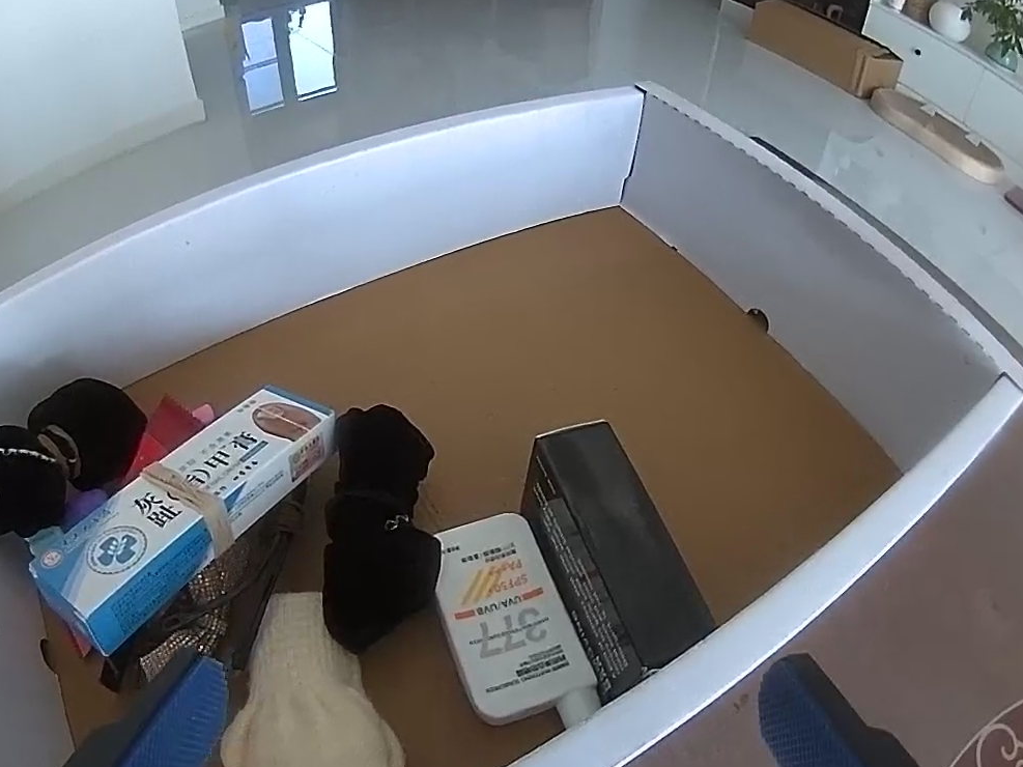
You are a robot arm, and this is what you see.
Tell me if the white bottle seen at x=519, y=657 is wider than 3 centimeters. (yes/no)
yes
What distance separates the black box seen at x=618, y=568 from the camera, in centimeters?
Around 22.4 centimeters.
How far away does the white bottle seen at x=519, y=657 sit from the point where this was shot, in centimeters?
Somewhere near 24.9 centimeters.
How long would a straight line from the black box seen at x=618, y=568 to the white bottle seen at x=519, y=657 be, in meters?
It comes to 0.058 meters.
